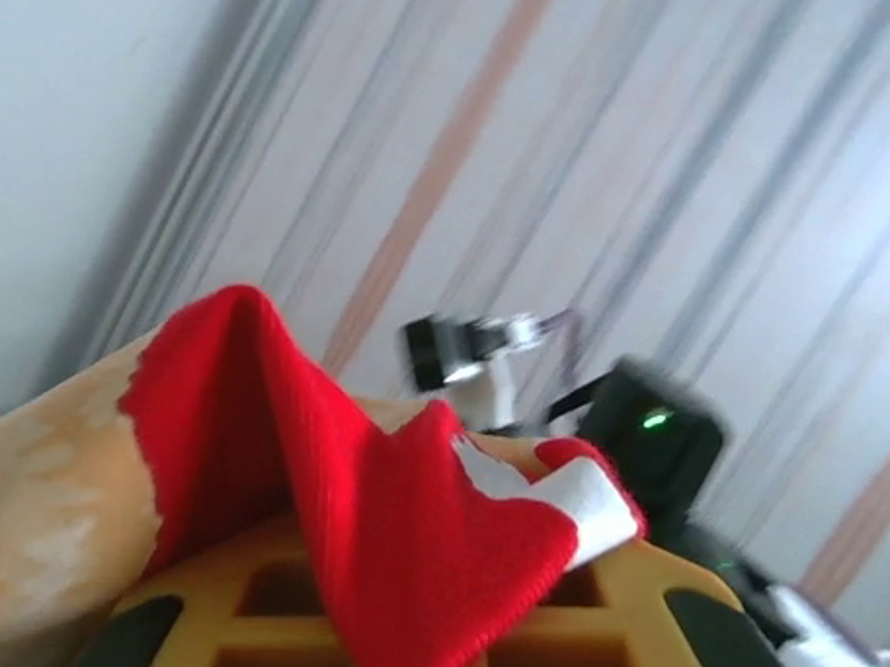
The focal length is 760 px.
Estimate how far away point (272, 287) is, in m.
0.89
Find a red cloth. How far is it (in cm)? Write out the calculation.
Pixel: (428, 564)
Endpoints: (131, 387), (515, 619)
Size in the image = sqrt((515 - 131)**2 + (619 - 387)**2) = 449 px
Real size ~ 3.9 cm
Depth = focal length * real size / size in the image = 760 * 3.9 / 449 = 6.6 cm
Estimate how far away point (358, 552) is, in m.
0.07
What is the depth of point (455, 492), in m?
0.07
